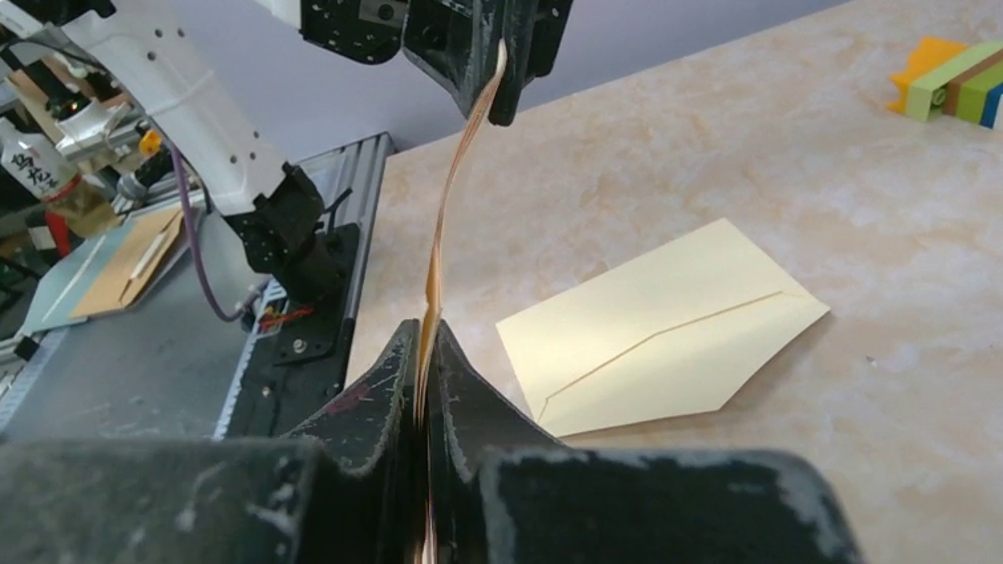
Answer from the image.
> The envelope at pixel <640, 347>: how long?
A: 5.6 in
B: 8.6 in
B
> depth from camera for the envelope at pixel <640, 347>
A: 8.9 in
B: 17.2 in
B
